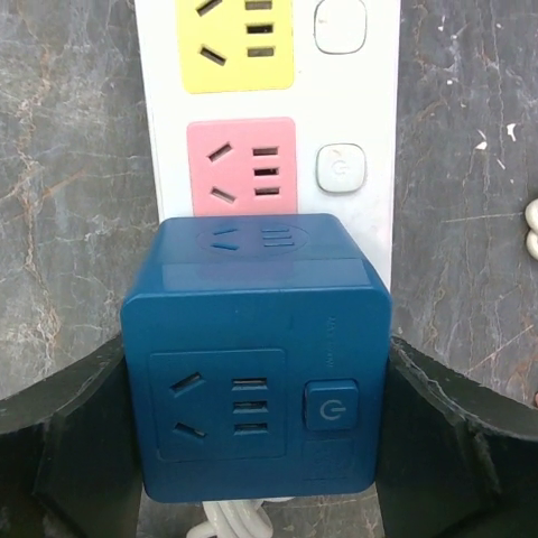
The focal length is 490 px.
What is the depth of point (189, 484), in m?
0.11
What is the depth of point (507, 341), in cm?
29.7
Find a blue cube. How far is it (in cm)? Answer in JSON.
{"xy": [257, 360], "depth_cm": 10.4}
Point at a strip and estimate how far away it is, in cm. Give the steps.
Location: (274, 101)
Edges: (150, 143), (395, 143)
Size in pixels = 395 − 150 = 245 px
Physical size ≈ 7.9 cm
Distance from the camera = focal length × physical size / size in pixels = 490 × 7.9 / 245 = 15.8 cm
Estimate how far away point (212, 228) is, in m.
0.14
